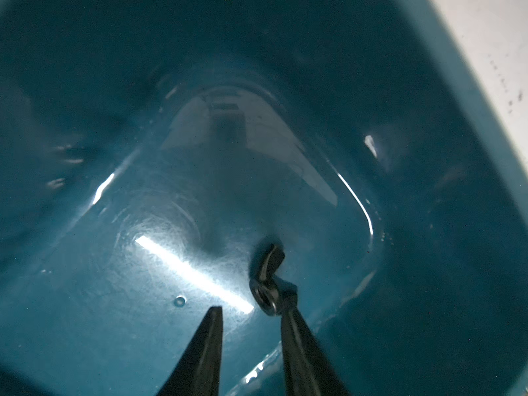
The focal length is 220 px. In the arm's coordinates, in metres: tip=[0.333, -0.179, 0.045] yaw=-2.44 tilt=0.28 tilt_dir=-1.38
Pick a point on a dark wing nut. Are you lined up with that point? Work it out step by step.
Dark wing nut: at (267, 271)
Going straight down, the gripper lands at: (245, 279)
Offset right in the image ~ 0.011 m
Offset up in the image ~ 0.007 m
Image right, in the arm's axes = (cos(yaw), sin(yaw)) = (cos(-2.44), sin(-2.44)) = (-0.764, -0.645)
Image up, in the arm's axes = (-sin(yaw), cos(yaw)) = (0.645, -0.764)
Move = offset right * image right + offset up * image up = 0.011 * (-0.764, -0.645) + 0.007 * (0.645, -0.764) = (-0.004, -0.012) m
Target = tip + move = (0.333, -0.179) + (-0.004, -0.012) = (0.329, -0.191) m
Distance to move = sqrt((-0.004)**2 + (-0.012)**2) = 0.013 m
Lined up (within 0.02 m)? 0.013 < 0.02, so yes
